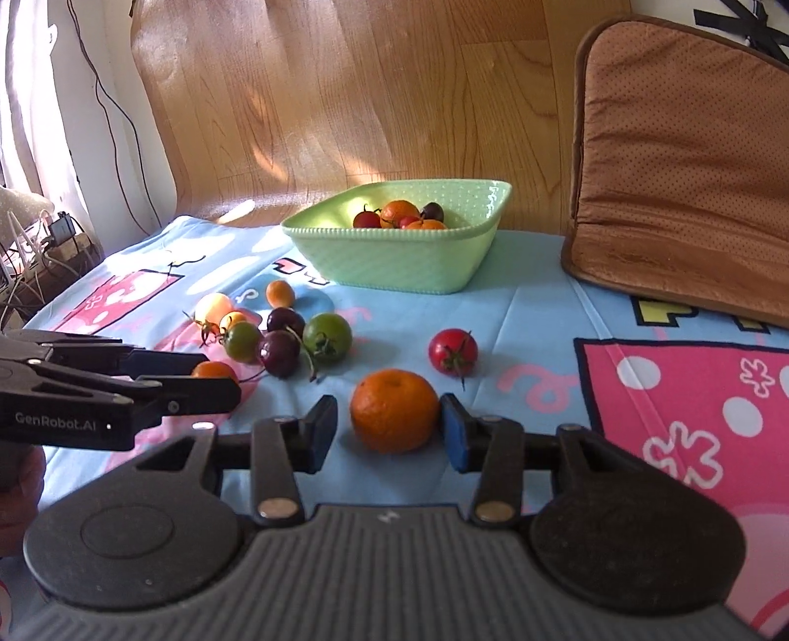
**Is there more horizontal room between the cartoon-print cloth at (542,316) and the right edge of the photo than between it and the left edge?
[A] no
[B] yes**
[A]

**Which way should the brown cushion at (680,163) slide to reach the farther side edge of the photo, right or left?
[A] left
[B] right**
[A]

